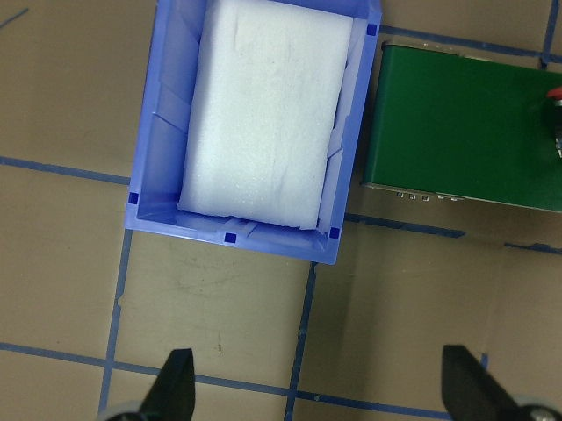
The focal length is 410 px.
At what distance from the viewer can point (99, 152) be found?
51.2 cm

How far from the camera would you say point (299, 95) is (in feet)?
1.570

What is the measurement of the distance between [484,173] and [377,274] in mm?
176

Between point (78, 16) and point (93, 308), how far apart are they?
14.47 inches

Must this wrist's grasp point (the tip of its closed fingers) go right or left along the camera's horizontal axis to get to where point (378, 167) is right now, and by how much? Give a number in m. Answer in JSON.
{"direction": "right", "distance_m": 0.090}

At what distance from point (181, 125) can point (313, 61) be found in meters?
0.170

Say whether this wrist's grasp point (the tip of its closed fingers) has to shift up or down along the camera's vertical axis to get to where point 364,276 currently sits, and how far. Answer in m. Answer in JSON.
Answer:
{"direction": "down", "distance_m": 0.025}

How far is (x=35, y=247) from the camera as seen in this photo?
518mm

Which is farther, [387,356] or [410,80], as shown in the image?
[387,356]

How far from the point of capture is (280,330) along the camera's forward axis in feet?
1.721

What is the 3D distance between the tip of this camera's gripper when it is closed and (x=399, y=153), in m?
0.326

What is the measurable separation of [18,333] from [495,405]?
58.5 centimetres

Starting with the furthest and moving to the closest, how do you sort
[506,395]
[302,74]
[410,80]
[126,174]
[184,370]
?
[126,174]
[302,74]
[410,80]
[184,370]
[506,395]

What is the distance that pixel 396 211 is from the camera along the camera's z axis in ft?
1.697

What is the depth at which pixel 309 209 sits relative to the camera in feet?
1.592

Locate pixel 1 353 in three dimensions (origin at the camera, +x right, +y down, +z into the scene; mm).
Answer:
(-365, 183, 524)

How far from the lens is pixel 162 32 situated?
0.372 m

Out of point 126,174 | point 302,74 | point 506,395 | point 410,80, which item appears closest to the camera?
point 506,395

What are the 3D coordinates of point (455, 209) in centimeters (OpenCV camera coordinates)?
(21.9, -0.4, 51.8)

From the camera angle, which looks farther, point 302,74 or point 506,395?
point 302,74

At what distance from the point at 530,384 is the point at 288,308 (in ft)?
1.096

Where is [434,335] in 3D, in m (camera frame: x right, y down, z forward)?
(0.195, 0.160, 0.526)

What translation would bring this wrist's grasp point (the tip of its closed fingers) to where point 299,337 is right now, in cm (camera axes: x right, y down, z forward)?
(0.8, 10.4, 36.5)

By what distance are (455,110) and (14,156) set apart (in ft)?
1.743

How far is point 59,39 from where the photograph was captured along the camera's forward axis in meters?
0.504

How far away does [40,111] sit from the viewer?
1.669 feet

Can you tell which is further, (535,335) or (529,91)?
(535,335)
